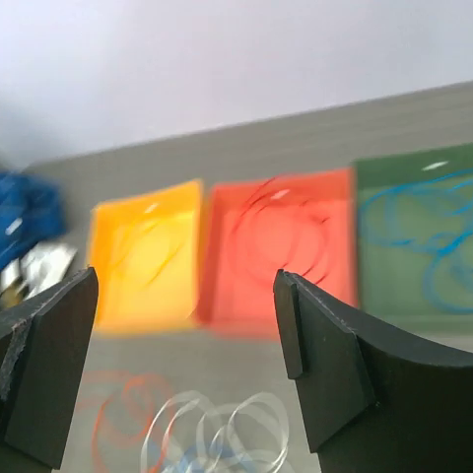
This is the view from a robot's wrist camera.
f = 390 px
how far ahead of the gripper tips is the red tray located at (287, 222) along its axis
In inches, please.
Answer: 10.6
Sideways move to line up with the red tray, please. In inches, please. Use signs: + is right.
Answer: 5.1
